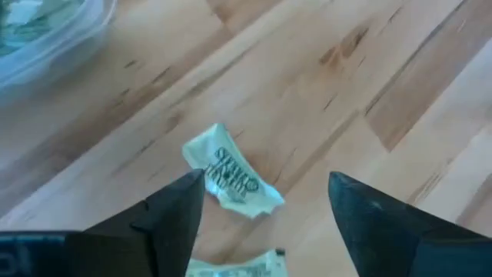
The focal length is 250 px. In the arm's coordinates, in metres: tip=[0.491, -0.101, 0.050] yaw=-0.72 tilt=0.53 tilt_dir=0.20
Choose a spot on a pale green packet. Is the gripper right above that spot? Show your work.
Pale green packet: at (247, 195)
Spot straight below the gripper: (242, 177)
Error right in the image ~ 0.003 m
Error up in the image ~ -0.011 m
Image right, in the arm's axes = (cos(yaw), sin(yaw)) = (cos(-0.72), sin(-0.72)) = (0.752, -0.659)
Image up, in the arm's axes = (-sin(yaw), cos(yaw)) = (0.659, 0.752)
Move = error right * image right + error up * image up = 0.003 * (0.752, -0.659) + (-0.011) * (0.659, 0.752) = (-0.005, -0.010) m
Goal = tip + move = (0.491, -0.101) + (-0.005, -0.010) = (0.486, -0.111) m
Distance to move = sqrt((-0.005)**2 + (-0.010)**2) = 0.011 m
Lined up (within 0.02 m)? 0.011 < 0.02, so yes
